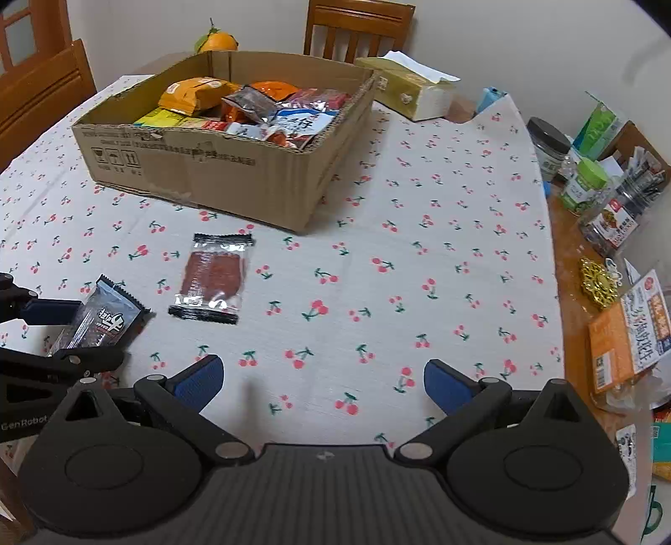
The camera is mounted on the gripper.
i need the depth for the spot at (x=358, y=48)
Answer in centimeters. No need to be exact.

It's about 93 centimeters away.

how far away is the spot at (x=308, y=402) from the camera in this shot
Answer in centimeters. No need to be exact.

I'd say 18 centimeters.

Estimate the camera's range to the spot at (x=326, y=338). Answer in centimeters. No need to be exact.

It's about 20 centimeters away.

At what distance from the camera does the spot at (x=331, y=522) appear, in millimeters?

It's 39 millimeters away.

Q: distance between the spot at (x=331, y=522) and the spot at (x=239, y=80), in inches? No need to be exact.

Around 19 inches.

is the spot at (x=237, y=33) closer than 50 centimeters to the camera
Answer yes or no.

no

